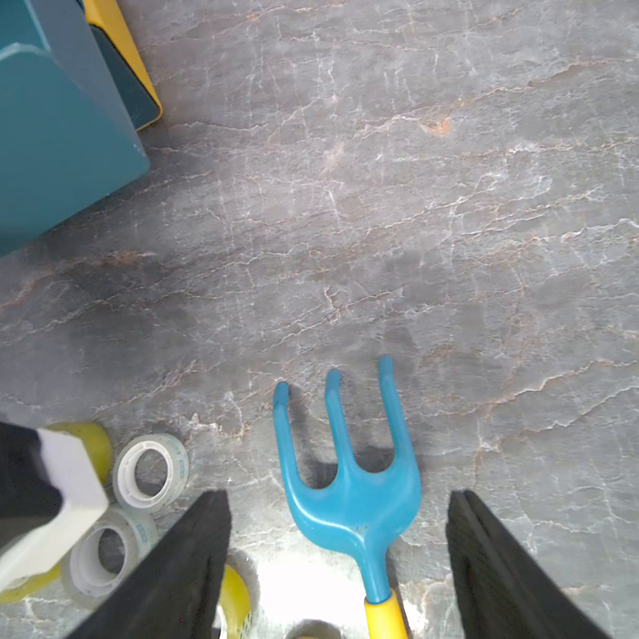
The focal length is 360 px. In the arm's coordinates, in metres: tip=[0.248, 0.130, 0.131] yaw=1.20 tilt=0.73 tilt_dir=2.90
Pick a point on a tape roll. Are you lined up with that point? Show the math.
Tape roll: at (159, 442)
Spot straight below the gripper: (356, 465)
Error right in the image ≈ -0.120 m
Error up in the image ≈ 0.008 m
Image right, in the arm's axes = (cos(yaw), sin(yaw)) = (cos(1.20), sin(1.20)) = (0.362, 0.932)
Image up, in the arm's axes = (-sin(yaw), cos(yaw)) = (-0.932, 0.362)
Move = error right × image right + error up × image up = -0.120 × (0.362, 0.932) + 0.008 × (-0.932, 0.362) = (-0.051, -0.109) m
Target = tip + move = (0.248, 0.130) + (-0.051, -0.109) = (0.197, 0.021) m
Distance to move = √((-0.051)² + (-0.109)²) = 0.120 m
Lined up (within 0.02 m)? 0.120 ≥ 0.02, so no
